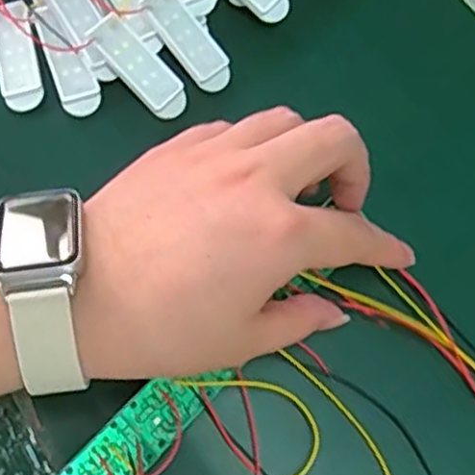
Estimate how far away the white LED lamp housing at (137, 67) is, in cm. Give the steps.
Endpoints: (97, 23), (182, 113)
True size ≈ 6.1 cm
Apparent size = sqrt((182 - 97)^2 + (113 - 23)^2) = 124 px
Focal length ≈ 710 px
Distance = focal length * true size / apparent size = 710 * 6.1 / 124 = 34.9 cm
